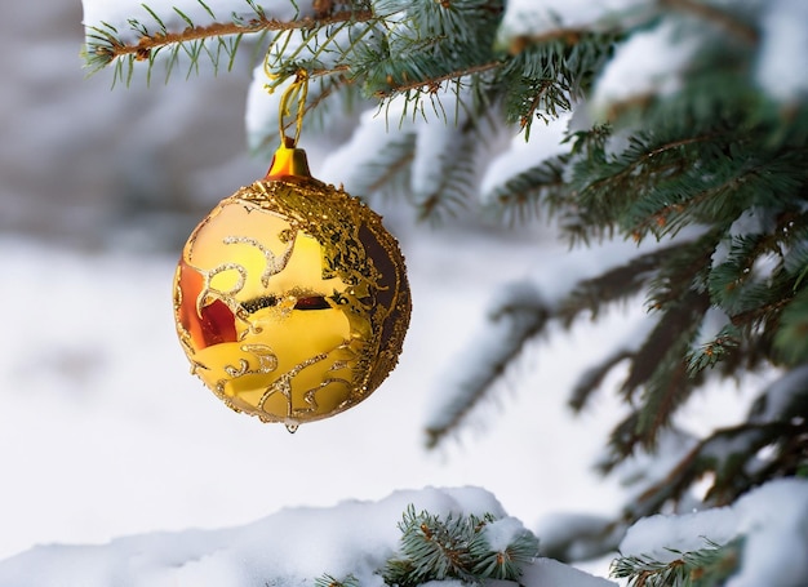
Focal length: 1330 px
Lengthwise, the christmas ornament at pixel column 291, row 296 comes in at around 4 inches.
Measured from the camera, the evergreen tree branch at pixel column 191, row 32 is 16 inches away.
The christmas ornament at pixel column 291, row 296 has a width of 3 inches.
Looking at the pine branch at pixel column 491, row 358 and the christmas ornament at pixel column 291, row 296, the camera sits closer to the christmas ornament.
